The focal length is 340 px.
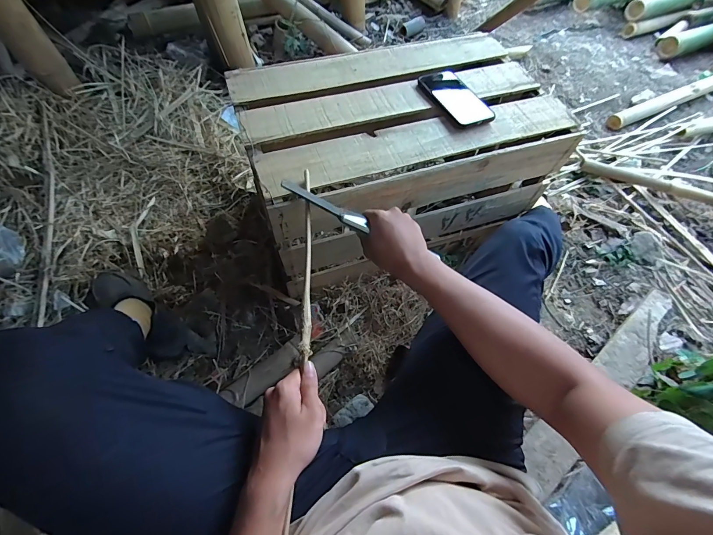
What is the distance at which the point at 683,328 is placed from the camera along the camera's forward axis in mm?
777

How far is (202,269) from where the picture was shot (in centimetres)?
84.5

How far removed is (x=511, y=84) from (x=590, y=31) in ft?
4.776

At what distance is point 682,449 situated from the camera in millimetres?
242

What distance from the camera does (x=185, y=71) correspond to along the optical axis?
1116 millimetres

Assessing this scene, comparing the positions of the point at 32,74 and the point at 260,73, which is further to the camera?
the point at 32,74

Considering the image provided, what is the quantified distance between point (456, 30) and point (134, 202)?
1.495 m

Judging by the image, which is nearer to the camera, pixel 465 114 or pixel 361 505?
pixel 361 505

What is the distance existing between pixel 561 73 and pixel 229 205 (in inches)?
56.14

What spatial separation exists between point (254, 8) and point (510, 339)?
150.5 cm

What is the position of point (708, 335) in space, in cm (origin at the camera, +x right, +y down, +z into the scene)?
(83.5, 16.1, 80.1)

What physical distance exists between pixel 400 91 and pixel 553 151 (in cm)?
31.0

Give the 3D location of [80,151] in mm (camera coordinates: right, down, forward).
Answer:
(-769, -324, 942)

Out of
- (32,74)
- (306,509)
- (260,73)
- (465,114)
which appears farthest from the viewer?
(32,74)

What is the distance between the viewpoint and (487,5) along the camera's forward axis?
1.750 metres

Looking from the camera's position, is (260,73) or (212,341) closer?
(260,73)

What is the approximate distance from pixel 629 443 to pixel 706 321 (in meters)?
0.841

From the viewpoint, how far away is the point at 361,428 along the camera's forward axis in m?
0.437

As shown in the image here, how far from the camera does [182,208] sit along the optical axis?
3.033ft

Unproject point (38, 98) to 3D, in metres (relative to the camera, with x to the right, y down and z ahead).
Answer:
(-0.894, -0.476, 0.949)

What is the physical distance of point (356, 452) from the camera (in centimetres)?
41.3

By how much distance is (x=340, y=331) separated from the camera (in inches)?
28.84

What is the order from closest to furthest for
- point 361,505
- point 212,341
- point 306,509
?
point 361,505
point 306,509
point 212,341
